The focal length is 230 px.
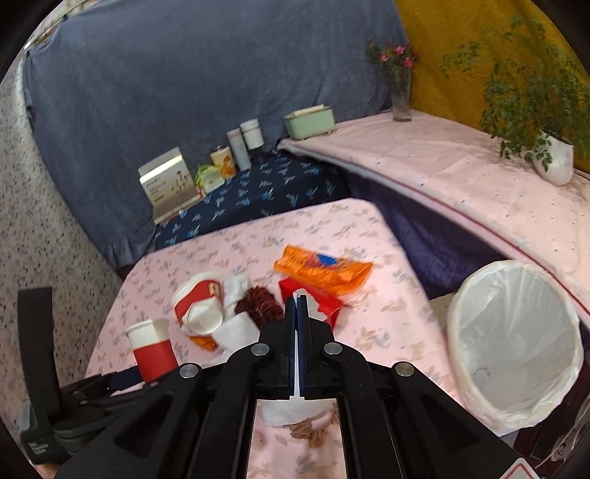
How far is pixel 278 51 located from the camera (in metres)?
0.713

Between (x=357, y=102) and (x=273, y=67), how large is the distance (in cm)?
47.2

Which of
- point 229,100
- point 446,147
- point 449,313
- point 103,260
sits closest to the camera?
point 449,313

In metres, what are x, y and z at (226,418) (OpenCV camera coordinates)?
(-0.019, 0.046, 0.046)

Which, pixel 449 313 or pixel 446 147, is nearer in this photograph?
pixel 449 313

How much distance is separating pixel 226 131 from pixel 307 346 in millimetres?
1011

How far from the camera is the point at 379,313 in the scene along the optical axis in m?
0.279

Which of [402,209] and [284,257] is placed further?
[402,209]

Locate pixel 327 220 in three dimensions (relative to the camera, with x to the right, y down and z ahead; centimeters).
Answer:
(6.4, -5.5, 46.4)

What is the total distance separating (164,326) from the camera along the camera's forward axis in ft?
0.520

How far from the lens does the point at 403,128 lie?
783 millimetres

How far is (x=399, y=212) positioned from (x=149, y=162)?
1003mm

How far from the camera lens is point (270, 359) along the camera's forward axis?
76 mm

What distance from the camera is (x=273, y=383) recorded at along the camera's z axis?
2.63 inches

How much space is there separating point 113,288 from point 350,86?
55.59 inches

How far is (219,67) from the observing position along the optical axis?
68.2 centimetres

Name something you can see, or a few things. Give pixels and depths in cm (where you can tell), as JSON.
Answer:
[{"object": "white-lined trash bin", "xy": [516, 342]}, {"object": "small tan crumpled scrap", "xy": [307, 430], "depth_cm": 18.6}]

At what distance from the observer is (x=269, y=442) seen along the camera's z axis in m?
0.183
